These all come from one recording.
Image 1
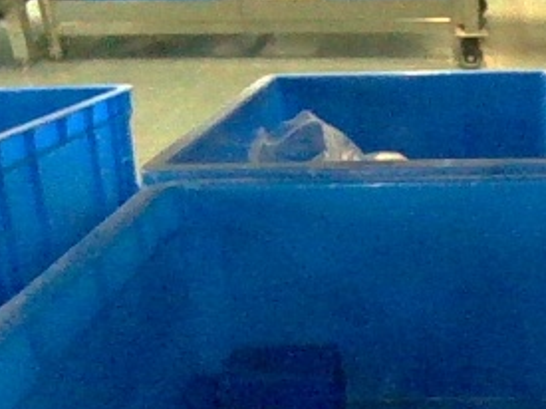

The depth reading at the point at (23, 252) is 0.746 meters.
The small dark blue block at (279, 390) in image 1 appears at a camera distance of 0.492 meters.
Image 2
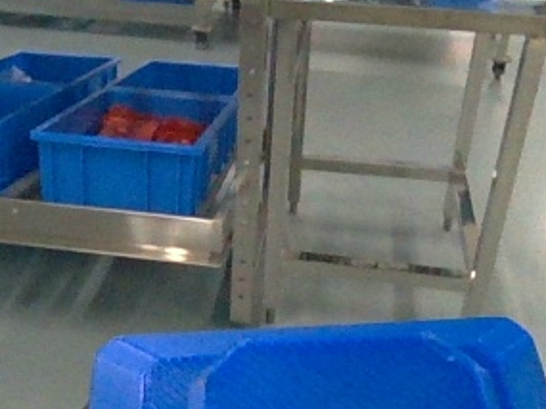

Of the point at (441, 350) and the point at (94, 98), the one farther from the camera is the point at (94, 98).
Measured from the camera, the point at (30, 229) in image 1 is 0.765 meters away.
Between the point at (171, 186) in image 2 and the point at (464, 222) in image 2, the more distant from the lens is the point at (464, 222) in image 2.
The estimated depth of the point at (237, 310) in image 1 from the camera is 0.537 meters.
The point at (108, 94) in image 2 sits 1.960 meters from the camera.
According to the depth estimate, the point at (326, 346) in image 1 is 0.527 meters from the camera.
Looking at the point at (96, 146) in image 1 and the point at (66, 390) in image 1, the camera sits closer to the point at (66, 390) in image 1.
